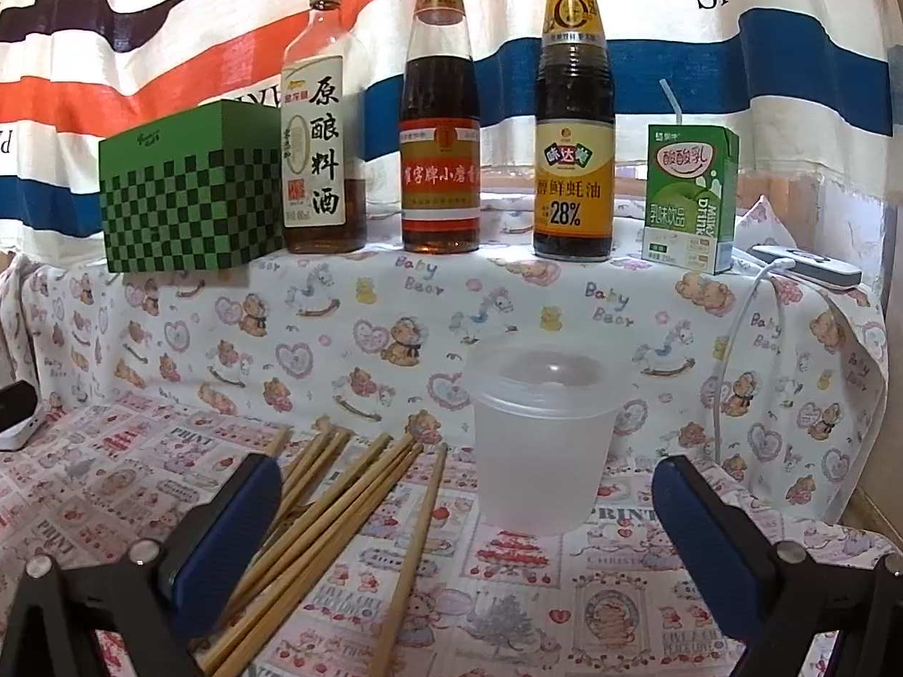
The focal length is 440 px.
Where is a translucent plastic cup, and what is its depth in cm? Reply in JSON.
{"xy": [542, 443], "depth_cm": 21.5}
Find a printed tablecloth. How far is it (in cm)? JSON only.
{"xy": [542, 634], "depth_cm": 17.1}
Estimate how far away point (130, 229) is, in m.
0.303
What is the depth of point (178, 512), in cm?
23.3
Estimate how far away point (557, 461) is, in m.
0.221
